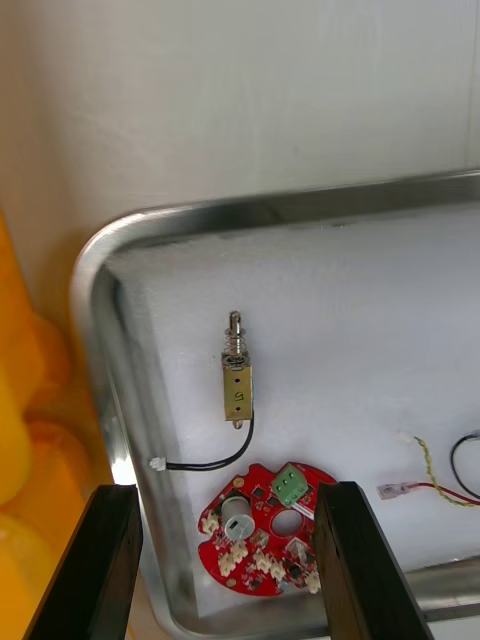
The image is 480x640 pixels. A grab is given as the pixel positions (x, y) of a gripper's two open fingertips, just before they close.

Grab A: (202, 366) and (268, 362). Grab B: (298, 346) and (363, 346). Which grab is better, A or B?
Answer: A

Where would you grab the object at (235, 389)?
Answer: [[199, 363], [271, 359]]

